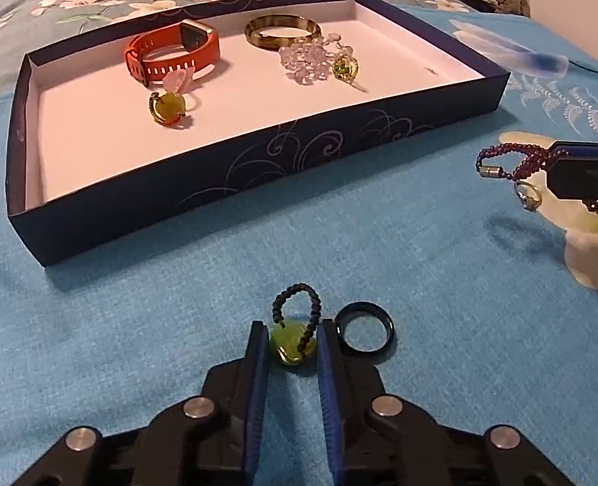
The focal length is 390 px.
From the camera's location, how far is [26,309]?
12.7 centimetres

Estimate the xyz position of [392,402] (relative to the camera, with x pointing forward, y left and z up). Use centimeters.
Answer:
(8.1, -2.1, -3.6)

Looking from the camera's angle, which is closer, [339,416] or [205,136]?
[339,416]

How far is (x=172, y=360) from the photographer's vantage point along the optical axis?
123mm

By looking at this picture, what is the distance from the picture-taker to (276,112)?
0.216 m

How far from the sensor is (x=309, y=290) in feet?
0.455

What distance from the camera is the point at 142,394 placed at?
0.377 feet

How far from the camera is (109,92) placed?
22.4 centimetres

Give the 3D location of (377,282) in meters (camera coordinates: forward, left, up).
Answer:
(0.150, -0.031, -0.016)

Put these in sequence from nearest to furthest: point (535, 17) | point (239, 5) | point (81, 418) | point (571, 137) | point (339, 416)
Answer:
point (339, 416), point (81, 418), point (571, 137), point (239, 5), point (535, 17)

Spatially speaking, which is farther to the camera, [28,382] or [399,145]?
[399,145]

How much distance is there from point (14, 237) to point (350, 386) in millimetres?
162

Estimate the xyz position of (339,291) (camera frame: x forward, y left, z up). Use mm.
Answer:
(147, -16, -18)

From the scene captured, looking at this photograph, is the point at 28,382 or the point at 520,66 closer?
the point at 28,382

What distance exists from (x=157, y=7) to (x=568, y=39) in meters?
1.611

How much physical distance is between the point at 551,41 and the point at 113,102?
0.533 metres

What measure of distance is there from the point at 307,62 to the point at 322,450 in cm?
22.8

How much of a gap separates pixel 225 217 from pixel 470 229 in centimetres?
11.3

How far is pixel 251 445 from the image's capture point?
0.076m

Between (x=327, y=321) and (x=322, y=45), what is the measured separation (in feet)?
0.749

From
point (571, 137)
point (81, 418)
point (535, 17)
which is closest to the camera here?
point (81, 418)

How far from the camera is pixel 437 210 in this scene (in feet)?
0.579

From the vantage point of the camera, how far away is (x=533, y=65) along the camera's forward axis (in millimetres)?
315
